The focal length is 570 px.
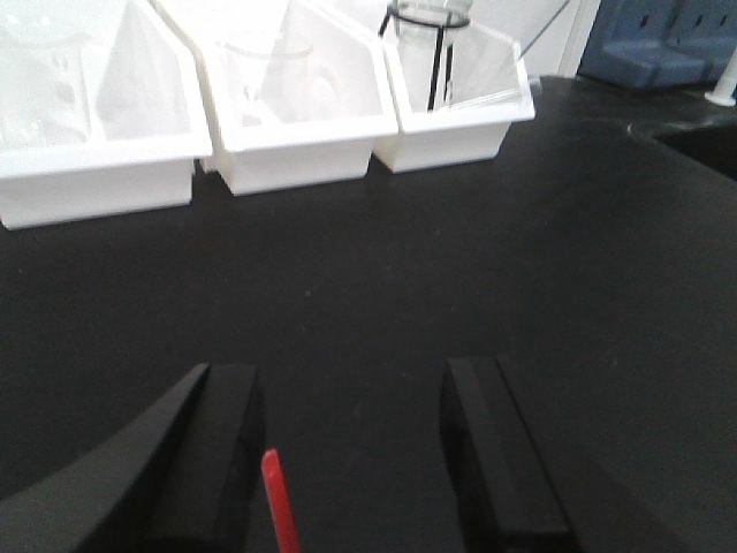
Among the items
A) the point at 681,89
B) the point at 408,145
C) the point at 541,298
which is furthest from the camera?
the point at 681,89

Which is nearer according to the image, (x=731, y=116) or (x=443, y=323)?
(x=443, y=323)

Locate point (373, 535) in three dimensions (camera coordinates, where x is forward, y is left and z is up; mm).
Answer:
(259, -8, -128)

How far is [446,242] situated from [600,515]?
0.392m

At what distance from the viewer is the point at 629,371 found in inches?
14.28

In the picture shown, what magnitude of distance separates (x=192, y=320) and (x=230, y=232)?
0.332ft

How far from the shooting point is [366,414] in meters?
0.314

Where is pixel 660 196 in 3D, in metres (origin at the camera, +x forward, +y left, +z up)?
(0.569, -0.304, 0.057)

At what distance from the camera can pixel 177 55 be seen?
41.8cm

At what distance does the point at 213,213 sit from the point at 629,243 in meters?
0.352

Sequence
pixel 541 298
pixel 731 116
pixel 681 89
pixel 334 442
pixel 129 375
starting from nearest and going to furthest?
pixel 334 442, pixel 129 375, pixel 541 298, pixel 731 116, pixel 681 89

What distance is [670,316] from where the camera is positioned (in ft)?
1.358

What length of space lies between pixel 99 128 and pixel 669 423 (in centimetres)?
48.9

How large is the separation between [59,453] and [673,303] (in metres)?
0.412

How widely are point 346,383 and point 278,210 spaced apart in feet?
0.621

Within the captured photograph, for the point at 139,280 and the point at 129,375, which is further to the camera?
the point at 139,280

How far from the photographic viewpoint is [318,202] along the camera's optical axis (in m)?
0.489

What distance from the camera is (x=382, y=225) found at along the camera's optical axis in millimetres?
471

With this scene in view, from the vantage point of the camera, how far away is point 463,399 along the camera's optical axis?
0.102 m

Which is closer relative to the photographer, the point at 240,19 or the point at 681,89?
the point at 240,19

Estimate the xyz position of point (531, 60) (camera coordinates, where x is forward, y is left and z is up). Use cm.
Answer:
(83.2, -25.7, 28.1)

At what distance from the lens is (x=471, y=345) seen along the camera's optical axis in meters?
0.367

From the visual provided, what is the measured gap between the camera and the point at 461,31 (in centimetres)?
59.5
